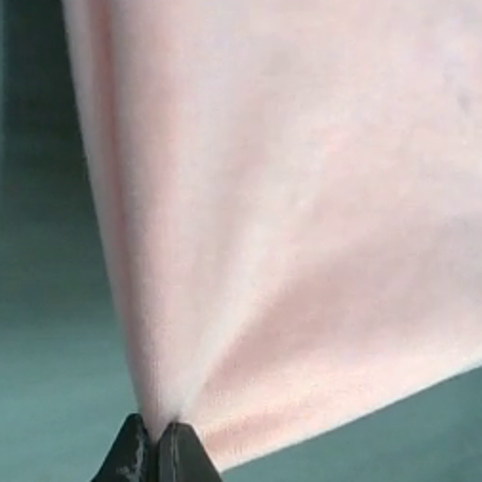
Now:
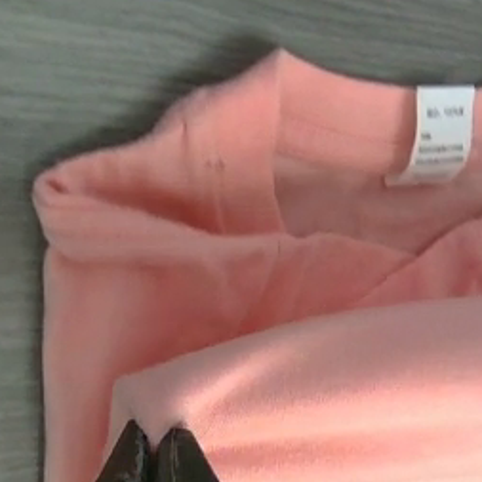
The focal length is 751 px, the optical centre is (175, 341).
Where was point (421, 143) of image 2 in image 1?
out of view
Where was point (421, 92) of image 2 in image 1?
out of view
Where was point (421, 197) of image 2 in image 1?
out of view
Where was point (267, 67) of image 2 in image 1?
out of view
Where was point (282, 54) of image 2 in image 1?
out of view
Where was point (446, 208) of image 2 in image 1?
out of view
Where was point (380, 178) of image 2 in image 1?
out of view
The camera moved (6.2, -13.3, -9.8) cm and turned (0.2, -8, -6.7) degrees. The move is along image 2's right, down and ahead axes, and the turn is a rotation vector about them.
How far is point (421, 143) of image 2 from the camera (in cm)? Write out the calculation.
Match in image 1: out of view, so can't triangulate
Depth by eye ≈ 24.4 cm
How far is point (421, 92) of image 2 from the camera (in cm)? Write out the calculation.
Match in image 1: out of view, so can't triangulate
Depth by eye ≈ 23.8 cm
